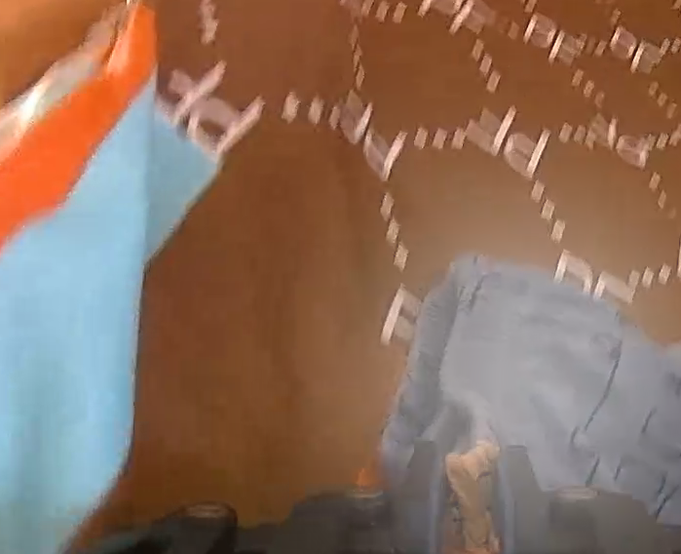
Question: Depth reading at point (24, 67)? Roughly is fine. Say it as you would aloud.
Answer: three hundred thirty-three millimetres

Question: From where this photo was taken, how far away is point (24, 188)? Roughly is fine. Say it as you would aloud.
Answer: one hundred forty-four millimetres

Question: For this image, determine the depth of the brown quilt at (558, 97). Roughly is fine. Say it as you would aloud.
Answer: three hundred eighteen millimetres

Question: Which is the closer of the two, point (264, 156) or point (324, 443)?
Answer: point (324, 443)

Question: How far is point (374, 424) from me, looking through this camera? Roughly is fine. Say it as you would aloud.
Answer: one hundred ninety-six millimetres

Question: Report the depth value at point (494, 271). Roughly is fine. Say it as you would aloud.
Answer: one hundred eighty millimetres

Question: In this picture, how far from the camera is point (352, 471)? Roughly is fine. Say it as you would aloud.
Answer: one hundred eighty-four millimetres

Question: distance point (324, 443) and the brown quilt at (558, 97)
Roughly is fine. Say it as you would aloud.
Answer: two hundred twelve millimetres

